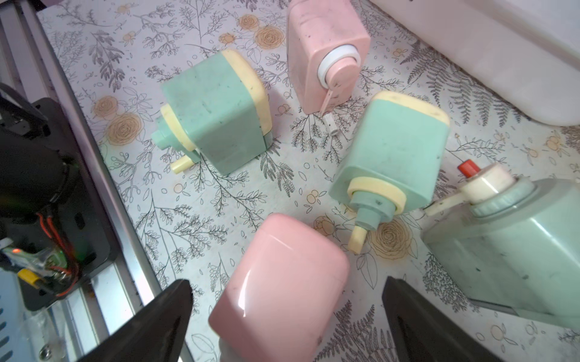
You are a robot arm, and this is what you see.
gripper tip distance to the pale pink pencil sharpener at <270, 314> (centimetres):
1.3
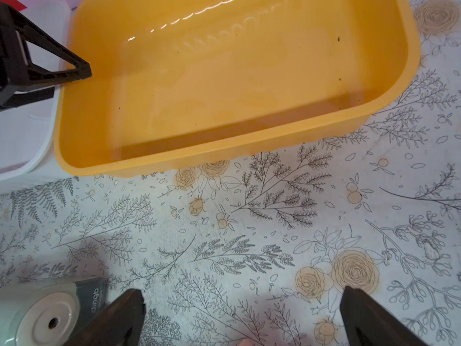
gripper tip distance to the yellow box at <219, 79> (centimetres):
25.9
